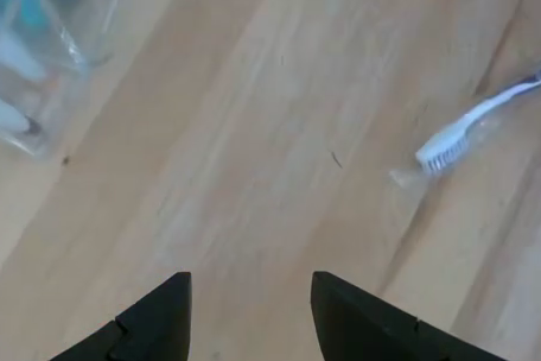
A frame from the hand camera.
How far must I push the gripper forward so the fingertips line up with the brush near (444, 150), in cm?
11.6cm

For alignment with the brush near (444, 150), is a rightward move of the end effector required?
Yes

